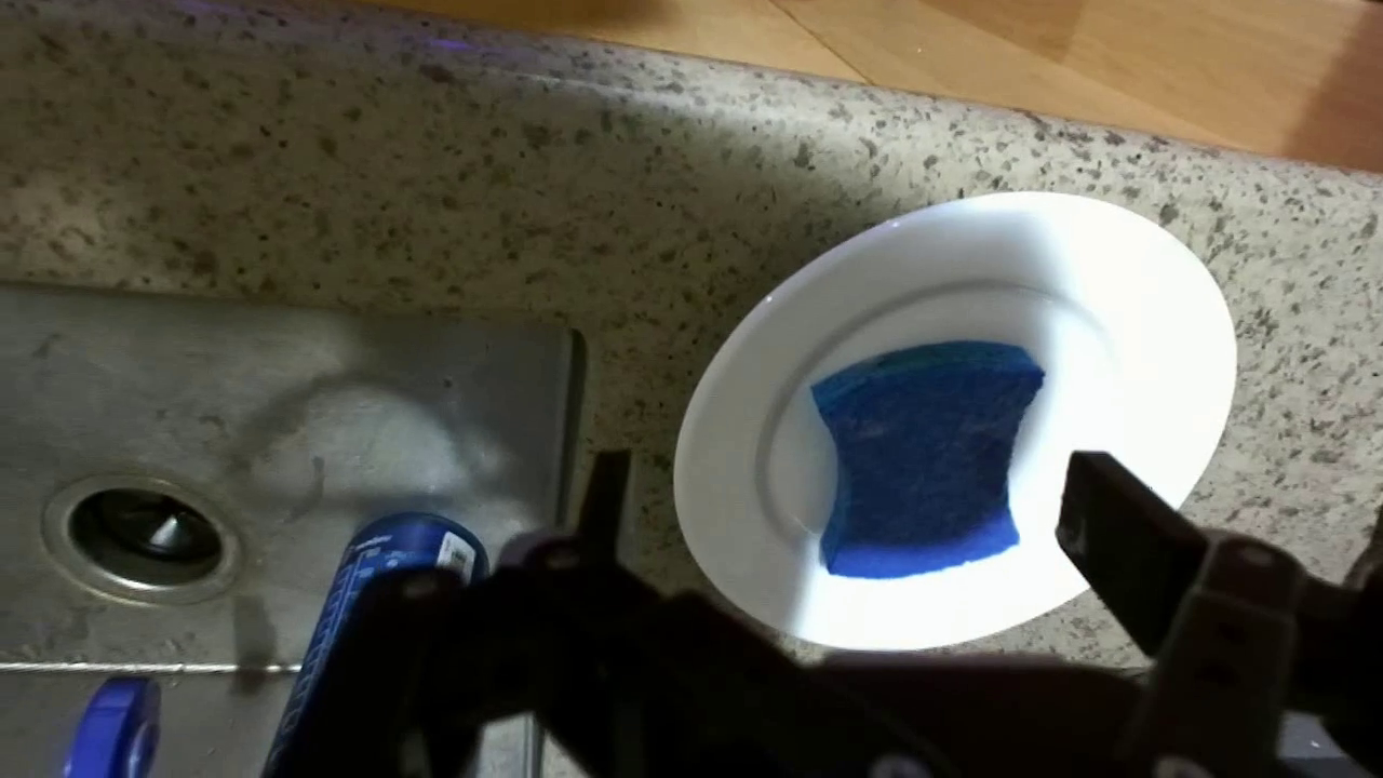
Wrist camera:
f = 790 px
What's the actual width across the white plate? About 8.7 in, judging by the image.
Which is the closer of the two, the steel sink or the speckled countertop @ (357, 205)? The speckled countertop is nearer the lens.
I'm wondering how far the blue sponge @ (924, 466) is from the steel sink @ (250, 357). roughly 14.4 in
